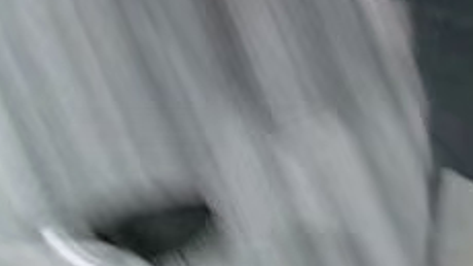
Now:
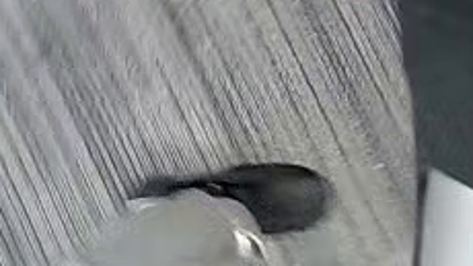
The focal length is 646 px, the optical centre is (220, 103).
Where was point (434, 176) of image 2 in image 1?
on the gripper
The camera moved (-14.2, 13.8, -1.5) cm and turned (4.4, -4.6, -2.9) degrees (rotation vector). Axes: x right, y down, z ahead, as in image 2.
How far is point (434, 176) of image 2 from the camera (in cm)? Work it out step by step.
In image 1: it moves with the camera, so can't triangulate
Depth by eye ≈ 7.0 cm
